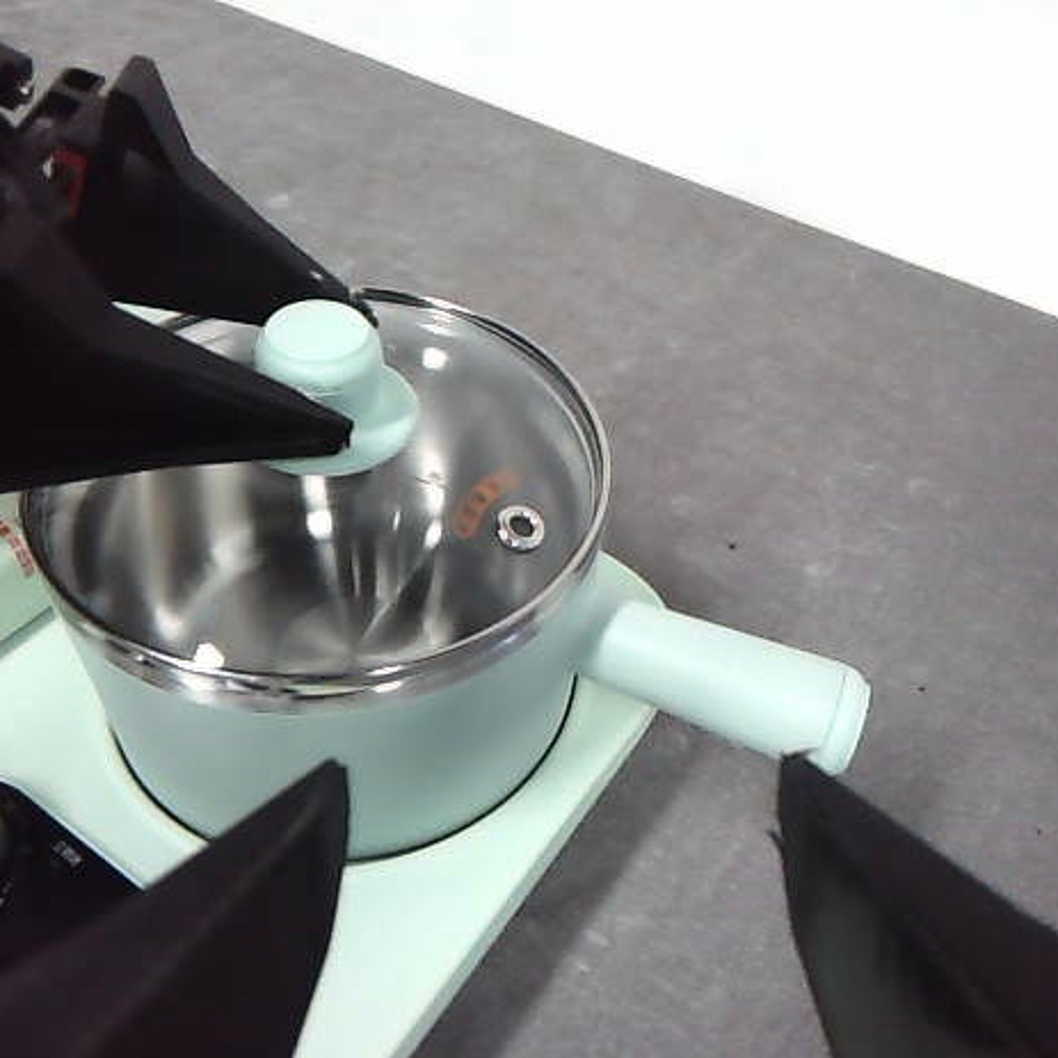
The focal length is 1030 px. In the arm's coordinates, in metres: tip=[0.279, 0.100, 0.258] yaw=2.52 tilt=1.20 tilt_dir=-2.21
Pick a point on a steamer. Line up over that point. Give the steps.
Steamer: pixel (387, 732)
Spot straight below the gripper: below the picture
Error right in the picture ≈ -0.039 m
Error up in the picture ≈ 0.085 m
Picture right, in the arm's axes = (cos(yaw), sin(yaw)) = (cos(2.52), sin(2.52)) = (-0.813, 0.582)
Picture up, in the arm's axes = (-sin(yaw), cos(yaw)) = (-0.582, -0.813)
Move = error right · picture right + error up · picture up = -0.039 · (-0.813, 0.582) + 0.085 · (-0.582, -0.813) = (-0.018, -0.092) m
Target = tip + move = (0.279, 0.100) + (-0.018, -0.092) = (0.261, 0.008) m
Distance to move = √((-0.018)² + (-0.092)²) = 0.094 m
Lined up already (within 0.02 m)? 0.094 ≥ 0.02, so no
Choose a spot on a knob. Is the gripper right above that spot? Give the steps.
Knob: pixel (321, 353)
Spot straight below the gripper: below the picture
Error right in the picture ≈ -0.058 m
Error up in the picture ≈ 0.145 m
Picture right, in the arm's axes = (cos(yaw), sin(yaw)) = (cos(2.52), sin(2.52)) = (-0.813, 0.582)
Picture up, in the arm's axes = (-sin(yaw), cos(yaw)) = (-0.582, -0.813)
Move = error right · picture right + error up · picture up = -0.058 · (-0.813, 0.582) + 0.145 · (-0.582, -0.813) = (-0.037, -0.152) m
Target = tip + move = (0.279, 0.100) + (-0.037, -0.152) = (0.242, -0.052) m
Distance to move = √((-0.037)² + (-0.152)²) = 0.156 m
Lined up (within 0.02 m)? 0.156 ≥ 0.02, so no
